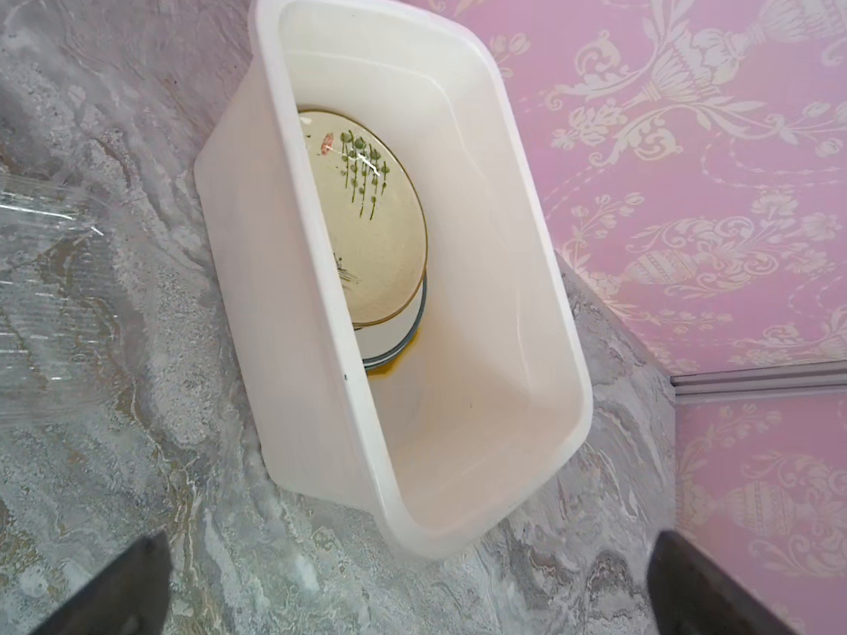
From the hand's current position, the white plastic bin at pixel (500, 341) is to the right.
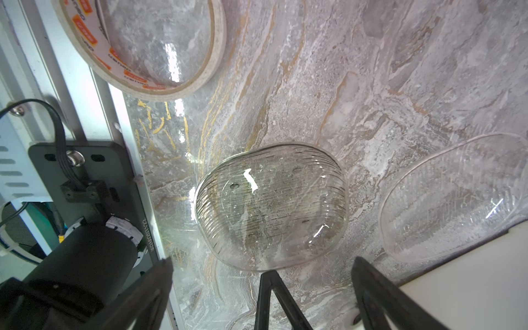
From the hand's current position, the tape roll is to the left.
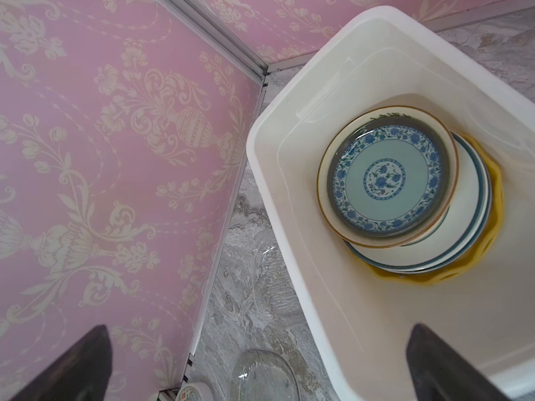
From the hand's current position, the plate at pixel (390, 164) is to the right.
